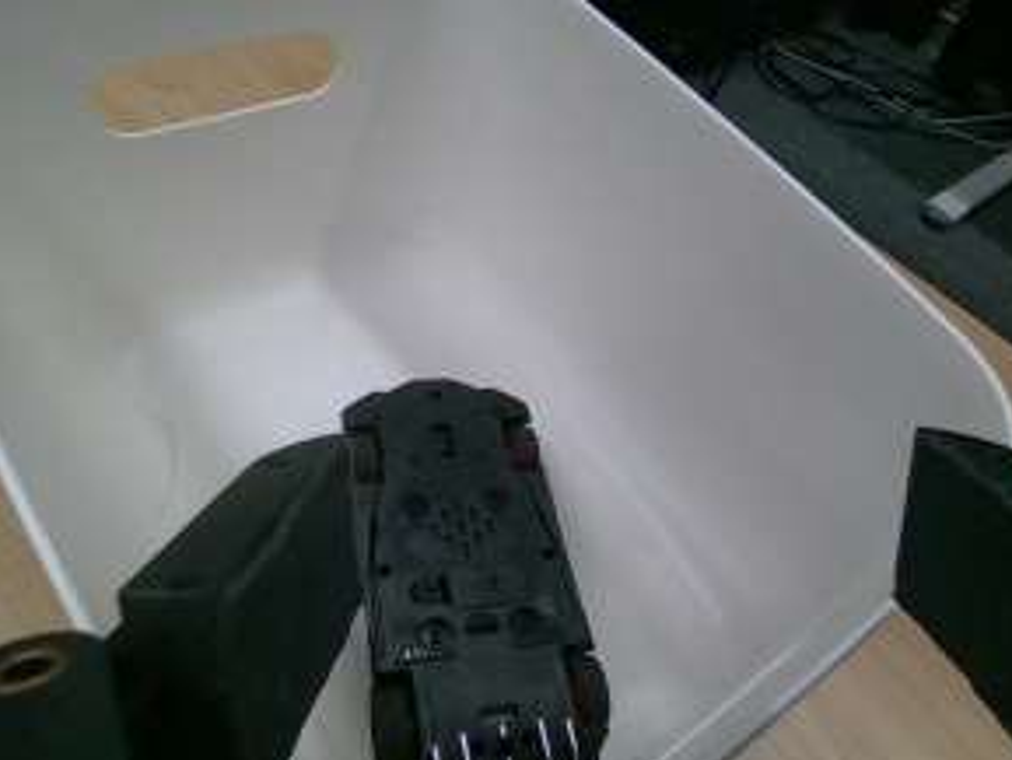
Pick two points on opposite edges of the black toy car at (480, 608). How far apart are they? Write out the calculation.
True size: about 6.0 cm
Edges: (370, 618), (580, 600)
Apparent size = sqrt((580 - 370)^2 + (618 - 600)^2) = 211 px
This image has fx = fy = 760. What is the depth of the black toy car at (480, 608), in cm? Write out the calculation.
Distance from the camera = focal length * true size / apparent size = 760 * 6.0 / 211 = 21.6 cm
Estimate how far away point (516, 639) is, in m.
0.214
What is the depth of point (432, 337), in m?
0.335
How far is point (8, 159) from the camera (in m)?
0.232
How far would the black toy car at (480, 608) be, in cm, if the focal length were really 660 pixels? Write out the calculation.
Distance from the camera = focal length * true size / apparent size = 660 * 6.0 / 211 = 18.8 cm
